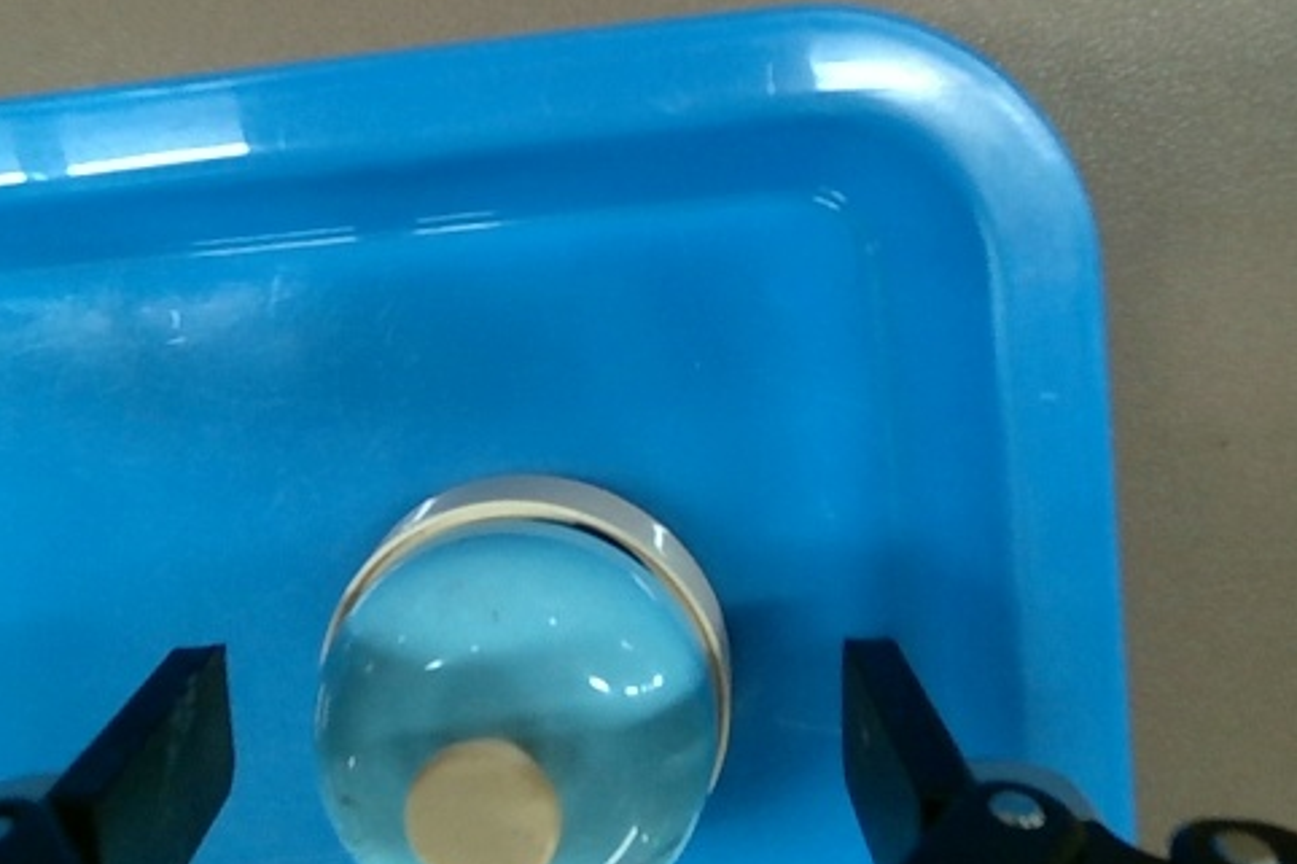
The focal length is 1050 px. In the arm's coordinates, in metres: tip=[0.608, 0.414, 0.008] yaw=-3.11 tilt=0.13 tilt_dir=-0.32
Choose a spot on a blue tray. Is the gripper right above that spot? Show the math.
Blue tray: at (544, 90)
Spot straight below the gripper: (535, 660)
Error right in the picture ≈ 0.007 m
Error up in the picture ≈ 0.087 m
Picture right, in the arm's axes = (cos(yaw), sin(yaw)) = (cos(-3.11), sin(-3.11)) = (-1.000, -0.032)
Picture up, in the arm's axes = (-sin(yaw), cos(yaw)) = (0.032, -1.000)
Move = error right * picture right + error up * picture up = 0.007 * (-1.000, -0.032) + 0.087 * (0.032, -1.000) = (-0.004, -0.087) m
New position = tip + move = (0.608, 0.414) + (-0.004, -0.087) = (0.604, 0.327) m
Distance to move = sqrt((-0.004)^2 + (-0.087)^2) = 0.087 m
Lined up (within 0.02 m)? 0.087 >= 0.02, so no
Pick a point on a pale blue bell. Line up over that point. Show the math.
Pale blue bell: at (523, 703)
Spot straight below the gripper: (535, 660)
Error right in the picture ≈ 0.003 m
Error up in the picture ≈ 0.007 m (as if seen from straight overhead; perspective puts the point's pixel below the landing spot)
Picture right, in the arm's axes = (cos(yaw), sin(yaw)) = (cos(-3.11), sin(-3.11)) = (-1.000, -0.032)
Picture up, in the arm's axes = (-sin(yaw), cos(yaw)) = (0.032, -1.000)
Move = error right * picture right + error up * picture up = 0.003 * (-1.000, -0.032) + 0.007 * (0.032, -1.000) = (-0.003, -0.007) m
New position = tip + move = (0.608, 0.414) + (-0.003, -0.007) = (0.605, 0.407) m
Distance to move = sqrt((-0.003)^2 + (-0.007)^2) = 0.008 m
Lined up before moving (within 0.02 m)? 0.008 < 0.02, so yes
